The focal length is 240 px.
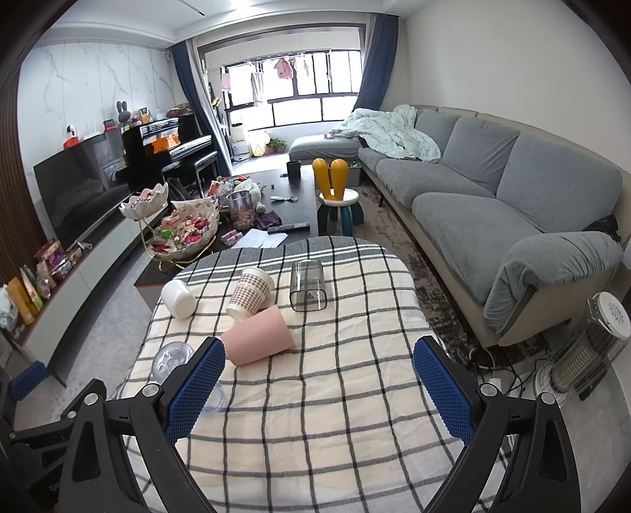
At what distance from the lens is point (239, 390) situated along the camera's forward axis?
330 mm

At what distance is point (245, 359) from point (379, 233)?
4.584 ft

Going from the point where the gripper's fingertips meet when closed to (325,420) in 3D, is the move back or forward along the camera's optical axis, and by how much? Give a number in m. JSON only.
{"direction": "forward", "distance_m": 0.159}

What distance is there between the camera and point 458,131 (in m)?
1.433

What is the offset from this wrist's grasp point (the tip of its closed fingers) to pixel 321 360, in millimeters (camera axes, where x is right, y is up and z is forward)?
(3, -105, 241)

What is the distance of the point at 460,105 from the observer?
5.264 feet

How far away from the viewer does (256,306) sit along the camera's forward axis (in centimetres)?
43.2

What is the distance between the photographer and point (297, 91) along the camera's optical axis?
3633 millimetres

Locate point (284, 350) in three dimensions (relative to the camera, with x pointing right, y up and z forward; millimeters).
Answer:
(-57, -131, 389)

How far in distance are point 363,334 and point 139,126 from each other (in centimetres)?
258.8

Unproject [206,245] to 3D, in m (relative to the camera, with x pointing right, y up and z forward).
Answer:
(-0.367, 0.085, 0.733)

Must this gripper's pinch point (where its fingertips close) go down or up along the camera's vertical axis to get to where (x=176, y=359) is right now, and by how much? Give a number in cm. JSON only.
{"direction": "down", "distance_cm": 6.8}

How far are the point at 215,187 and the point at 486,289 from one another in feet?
4.316

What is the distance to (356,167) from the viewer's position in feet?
7.415

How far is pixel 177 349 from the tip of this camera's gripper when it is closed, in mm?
222

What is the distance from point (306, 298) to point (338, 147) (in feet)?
7.282

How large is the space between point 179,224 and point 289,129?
13.746 feet

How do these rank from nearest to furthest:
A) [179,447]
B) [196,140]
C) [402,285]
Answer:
[179,447] → [402,285] → [196,140]

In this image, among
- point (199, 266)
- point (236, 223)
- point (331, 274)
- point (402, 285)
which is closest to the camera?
point (402, 285)

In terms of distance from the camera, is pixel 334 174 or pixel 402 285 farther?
pixel 334 174

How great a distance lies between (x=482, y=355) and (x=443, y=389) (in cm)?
97.7

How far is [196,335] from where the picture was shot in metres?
0.417

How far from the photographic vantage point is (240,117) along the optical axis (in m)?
3.848

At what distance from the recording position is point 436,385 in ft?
0.275

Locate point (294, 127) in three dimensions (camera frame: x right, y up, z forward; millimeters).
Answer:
(-473, 2787, 4093)

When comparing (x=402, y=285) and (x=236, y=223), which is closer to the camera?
(x=402, y=285)

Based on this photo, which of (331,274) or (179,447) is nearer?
(179,447)
